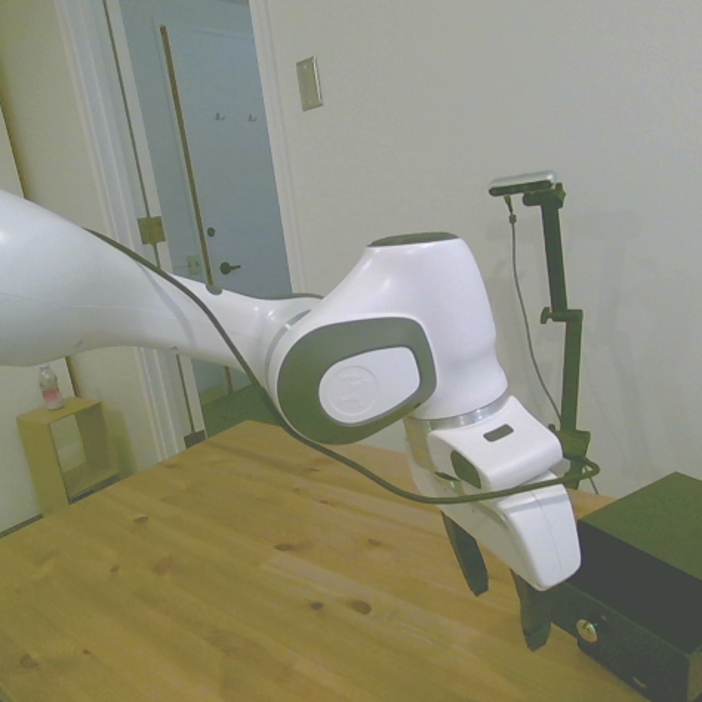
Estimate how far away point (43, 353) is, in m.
0.357
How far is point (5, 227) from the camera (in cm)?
31.9
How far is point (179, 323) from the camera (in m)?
0.458
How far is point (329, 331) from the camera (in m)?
0.381
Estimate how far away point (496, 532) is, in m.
0.433
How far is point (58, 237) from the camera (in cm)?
34.1
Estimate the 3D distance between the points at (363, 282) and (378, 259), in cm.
1.9
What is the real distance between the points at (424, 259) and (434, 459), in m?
0.150
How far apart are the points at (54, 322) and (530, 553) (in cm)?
33.7
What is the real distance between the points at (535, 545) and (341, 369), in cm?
17.5
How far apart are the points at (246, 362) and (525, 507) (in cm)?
24.5
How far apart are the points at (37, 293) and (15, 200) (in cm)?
5.8
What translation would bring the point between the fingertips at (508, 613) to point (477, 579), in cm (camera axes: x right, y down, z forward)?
-2.0, -1.8, 3.3
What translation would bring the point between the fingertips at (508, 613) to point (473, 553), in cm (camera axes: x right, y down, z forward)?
-2.6, -4.5, 2.6
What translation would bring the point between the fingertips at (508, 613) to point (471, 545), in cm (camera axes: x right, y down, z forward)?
-2.7, -5.3, 2.4
